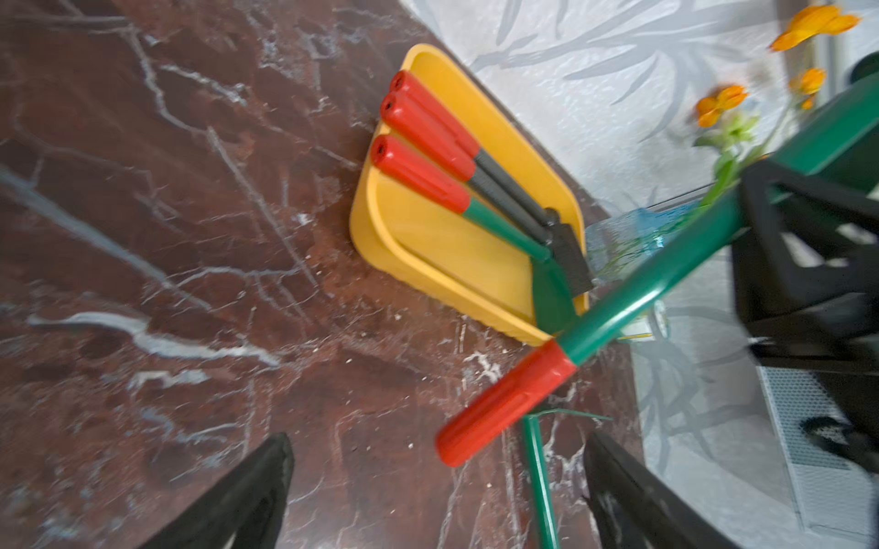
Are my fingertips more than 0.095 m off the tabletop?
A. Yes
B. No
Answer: A
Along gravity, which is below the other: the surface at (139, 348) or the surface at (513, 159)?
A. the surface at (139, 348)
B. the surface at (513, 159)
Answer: A
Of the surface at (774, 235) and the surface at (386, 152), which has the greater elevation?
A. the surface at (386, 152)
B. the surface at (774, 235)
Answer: B
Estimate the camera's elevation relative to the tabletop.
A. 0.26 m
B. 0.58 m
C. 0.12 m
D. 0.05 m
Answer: A
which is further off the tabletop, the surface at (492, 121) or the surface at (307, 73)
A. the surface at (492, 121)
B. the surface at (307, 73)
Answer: A
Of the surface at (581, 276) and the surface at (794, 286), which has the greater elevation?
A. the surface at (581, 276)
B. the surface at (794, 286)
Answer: B
